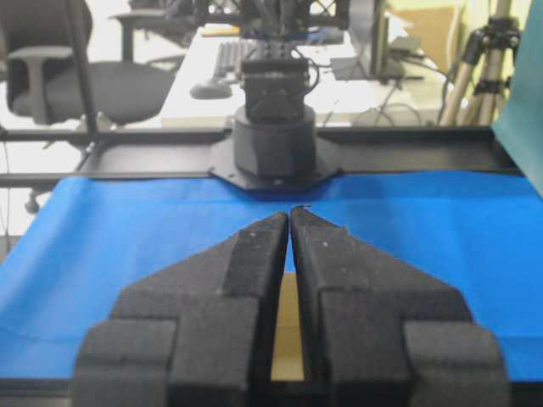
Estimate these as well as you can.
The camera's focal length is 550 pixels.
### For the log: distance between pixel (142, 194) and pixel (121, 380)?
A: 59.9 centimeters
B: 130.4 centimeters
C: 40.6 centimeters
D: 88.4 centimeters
A

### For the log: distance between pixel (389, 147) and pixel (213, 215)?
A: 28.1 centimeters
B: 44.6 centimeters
A

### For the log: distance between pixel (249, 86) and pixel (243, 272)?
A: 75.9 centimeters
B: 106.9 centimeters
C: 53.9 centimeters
C

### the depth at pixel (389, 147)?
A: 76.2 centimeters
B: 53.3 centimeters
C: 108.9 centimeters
A

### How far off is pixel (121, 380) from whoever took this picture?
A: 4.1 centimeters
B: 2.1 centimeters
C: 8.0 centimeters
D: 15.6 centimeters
C

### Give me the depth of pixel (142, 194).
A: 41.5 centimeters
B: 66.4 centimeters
B

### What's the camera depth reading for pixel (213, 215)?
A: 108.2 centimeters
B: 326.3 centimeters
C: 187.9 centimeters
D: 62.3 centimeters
D

